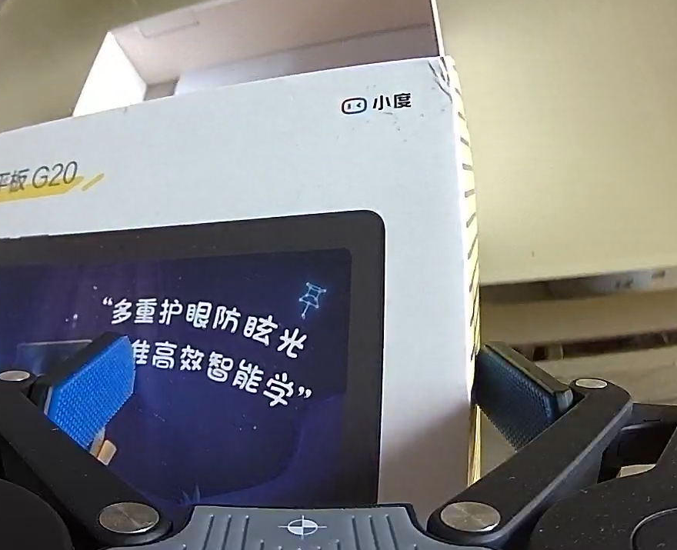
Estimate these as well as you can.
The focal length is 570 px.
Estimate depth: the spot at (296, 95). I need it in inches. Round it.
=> 6
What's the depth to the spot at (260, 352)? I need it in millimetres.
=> 128
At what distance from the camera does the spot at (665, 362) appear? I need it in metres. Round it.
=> 0.39
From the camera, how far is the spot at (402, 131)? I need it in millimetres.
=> 133
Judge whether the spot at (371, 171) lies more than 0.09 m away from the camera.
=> Yes
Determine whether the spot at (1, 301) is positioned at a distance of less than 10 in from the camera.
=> Yes
